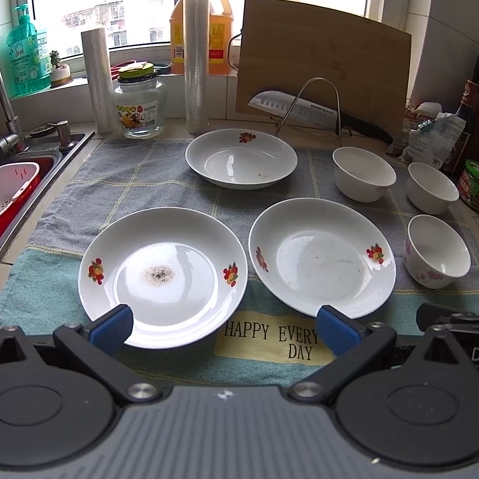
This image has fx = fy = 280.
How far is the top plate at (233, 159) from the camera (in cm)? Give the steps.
True size ~ 18.3 cm
Edges: (185, 155), (296, 162)
Size in the image = sqrt((296 - 185)**2 + (162 - 155)**2) = 111 px
Depth = focal length * true size / size in the image = 280 * 18.3 / 111 = 46.2 cm
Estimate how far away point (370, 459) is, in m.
0.03
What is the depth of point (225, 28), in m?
0.47
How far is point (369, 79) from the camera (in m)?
0.45
